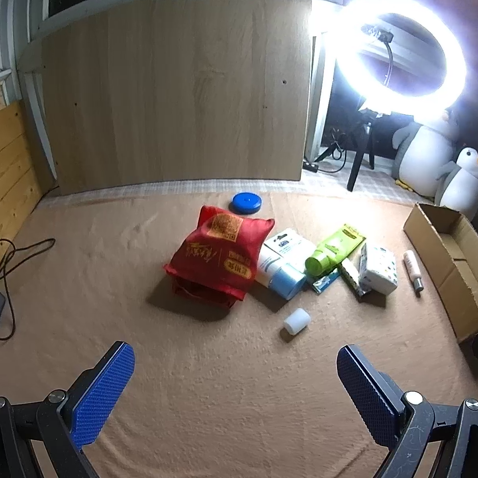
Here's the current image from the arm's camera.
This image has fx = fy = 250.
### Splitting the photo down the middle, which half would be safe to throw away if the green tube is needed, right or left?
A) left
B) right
A)

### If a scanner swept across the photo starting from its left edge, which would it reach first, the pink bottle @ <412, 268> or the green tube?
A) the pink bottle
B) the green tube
B)

